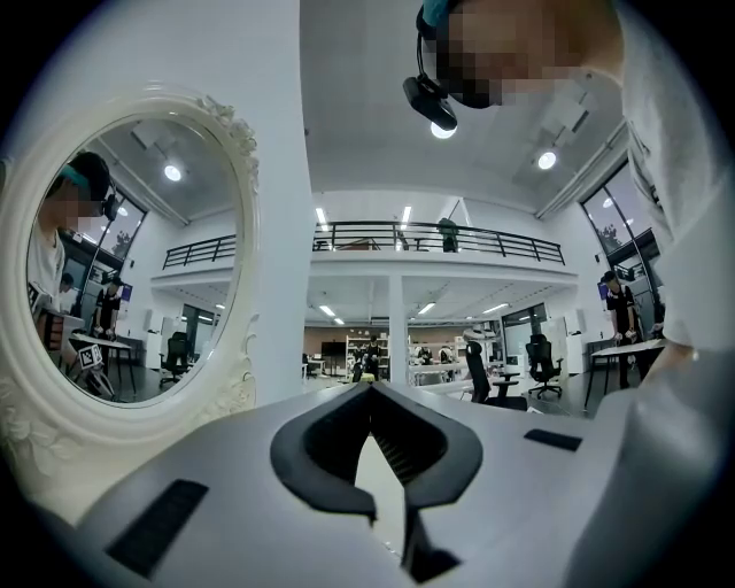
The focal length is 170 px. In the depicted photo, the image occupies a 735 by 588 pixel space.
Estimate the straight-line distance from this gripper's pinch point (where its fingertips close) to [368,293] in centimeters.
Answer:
344.9

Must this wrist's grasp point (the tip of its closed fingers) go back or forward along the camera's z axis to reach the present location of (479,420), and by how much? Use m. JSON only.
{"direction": "back", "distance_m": 0.055}

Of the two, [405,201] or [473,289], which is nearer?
[473,289]

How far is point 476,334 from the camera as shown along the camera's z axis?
2.717 metres

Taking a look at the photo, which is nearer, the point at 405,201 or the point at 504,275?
the point at 504,275

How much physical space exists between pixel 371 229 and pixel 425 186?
192.6cm

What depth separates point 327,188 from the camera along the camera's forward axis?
3790 millimetres

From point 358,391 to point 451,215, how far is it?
5281mm

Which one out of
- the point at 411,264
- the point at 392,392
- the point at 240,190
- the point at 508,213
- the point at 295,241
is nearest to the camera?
the point at 392,392

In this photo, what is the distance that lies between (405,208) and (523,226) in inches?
135.31

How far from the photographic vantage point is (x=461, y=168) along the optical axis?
3.247 metres

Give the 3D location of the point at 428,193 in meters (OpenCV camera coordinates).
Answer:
(1.563, -2.556, 3.860)

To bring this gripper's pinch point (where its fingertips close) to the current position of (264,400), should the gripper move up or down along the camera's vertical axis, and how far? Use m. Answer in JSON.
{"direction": "down", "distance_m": 0.293}

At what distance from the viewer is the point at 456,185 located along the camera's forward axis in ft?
11.880

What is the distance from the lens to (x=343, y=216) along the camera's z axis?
4.490 metres

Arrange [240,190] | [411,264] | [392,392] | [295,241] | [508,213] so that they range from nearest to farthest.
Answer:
[392,392] < [240,190] < [295,241] < [411,264] < [508,213]

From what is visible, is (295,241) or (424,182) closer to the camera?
(295,241)

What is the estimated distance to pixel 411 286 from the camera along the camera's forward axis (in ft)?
10.637

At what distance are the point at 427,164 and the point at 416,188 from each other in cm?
64.0

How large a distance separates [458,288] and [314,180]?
13.474 feet

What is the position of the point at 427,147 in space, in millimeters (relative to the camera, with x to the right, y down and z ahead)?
(1315, -3184, 2956)

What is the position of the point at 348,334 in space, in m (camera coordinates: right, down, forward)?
(-0.637, 1.398, 5.924)

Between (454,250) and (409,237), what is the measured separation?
0.968 meters

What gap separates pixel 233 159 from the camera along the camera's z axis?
31.2 cm

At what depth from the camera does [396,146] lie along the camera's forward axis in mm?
3000

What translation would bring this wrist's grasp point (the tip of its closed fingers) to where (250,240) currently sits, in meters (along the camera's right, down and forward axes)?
(-0.341, -0.210, 0.322)

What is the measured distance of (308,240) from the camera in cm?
109.2
